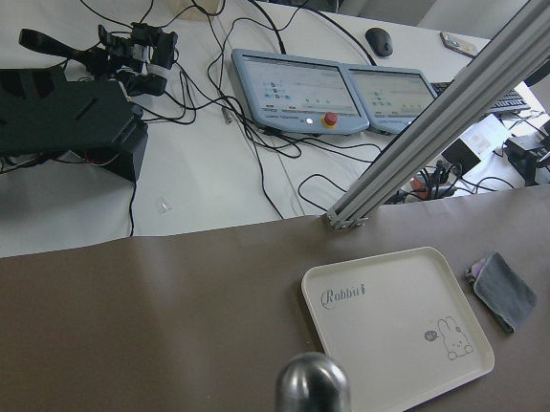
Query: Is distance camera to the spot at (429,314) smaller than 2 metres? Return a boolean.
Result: True
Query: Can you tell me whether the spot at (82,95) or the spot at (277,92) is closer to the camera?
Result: The spot at (82,95)
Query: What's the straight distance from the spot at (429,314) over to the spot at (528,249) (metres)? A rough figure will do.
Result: 0.35 metres
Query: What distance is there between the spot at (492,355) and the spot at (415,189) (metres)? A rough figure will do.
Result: 0.34 metres
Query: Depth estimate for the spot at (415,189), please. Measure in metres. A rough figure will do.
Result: 0.91 metres
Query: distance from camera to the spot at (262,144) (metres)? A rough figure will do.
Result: 0.82 metres
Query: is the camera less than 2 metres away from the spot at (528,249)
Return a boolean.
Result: True
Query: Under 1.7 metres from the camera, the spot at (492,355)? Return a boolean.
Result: True
